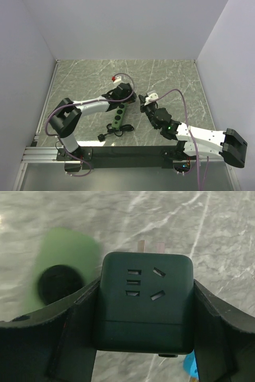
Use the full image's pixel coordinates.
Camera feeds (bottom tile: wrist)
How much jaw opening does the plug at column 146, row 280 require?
5.5 cm.
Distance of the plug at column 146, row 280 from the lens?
12.2 cm.
